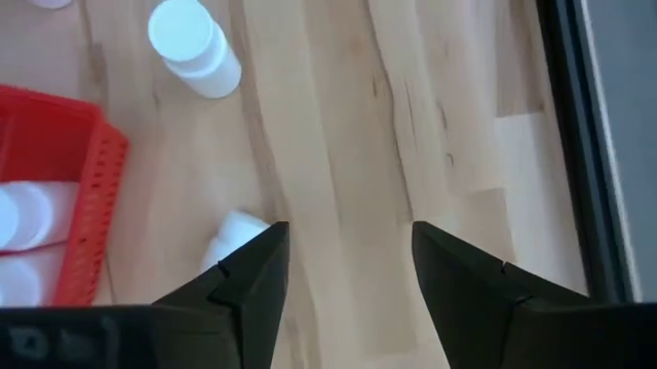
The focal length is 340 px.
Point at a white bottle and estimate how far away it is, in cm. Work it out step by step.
Location: (37, 203)
Endpoints: (39, 182), (39, 245)
Apparent size = 245 − 182 = 63 px
Physical size ≈ 3.7 cm
Distance = focal length × physical size ÷ apparent size = 340 × 3.7 ÷ 63 = 20.0 cm
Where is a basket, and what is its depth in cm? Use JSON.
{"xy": [63, 145], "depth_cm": 24.2}
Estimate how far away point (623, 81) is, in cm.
25.6
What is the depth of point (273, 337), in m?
0.086
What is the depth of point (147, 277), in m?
0.246
